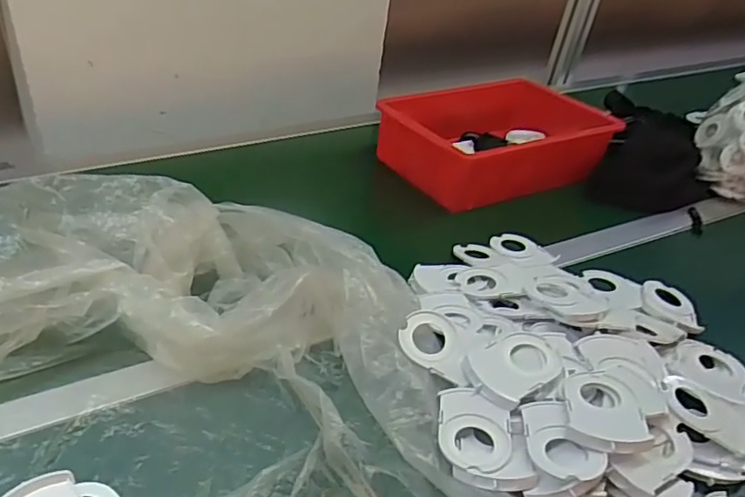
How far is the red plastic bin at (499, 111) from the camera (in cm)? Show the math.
Edges: (379, 161), (624, 124)
Physical span ≈ 34.7 cm
Span in pixels = sqrt((624 - 379)^2 + (161 - 124)^2) = 248 px
Focal length ≈ 580 px
Depth = focal length * physical span / span in pixels = 580 * 34.7 / 248 = 81.2 cm
